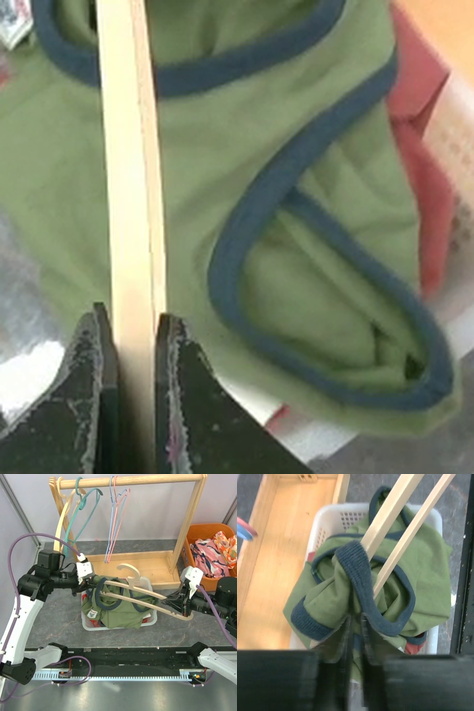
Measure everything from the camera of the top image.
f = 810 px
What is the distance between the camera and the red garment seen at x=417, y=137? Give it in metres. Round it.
0.49 m
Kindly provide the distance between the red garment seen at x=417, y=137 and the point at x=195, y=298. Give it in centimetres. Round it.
18 cm
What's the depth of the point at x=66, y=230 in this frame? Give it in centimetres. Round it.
38 cm
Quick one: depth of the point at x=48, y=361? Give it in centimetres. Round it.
52 cm
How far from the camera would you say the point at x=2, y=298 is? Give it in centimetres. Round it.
53 cm
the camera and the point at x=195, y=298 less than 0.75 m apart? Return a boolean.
True
